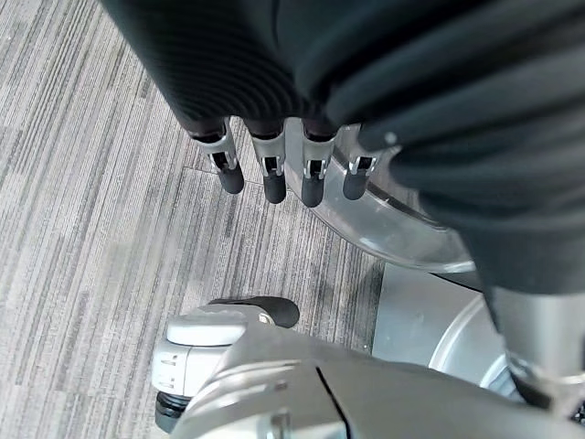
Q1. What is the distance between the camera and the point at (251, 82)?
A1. 8.1 cm

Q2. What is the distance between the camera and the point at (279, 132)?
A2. 14.1 cm

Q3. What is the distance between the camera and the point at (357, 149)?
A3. 15.7 cm

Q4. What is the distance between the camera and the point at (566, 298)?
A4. 7.2 cm

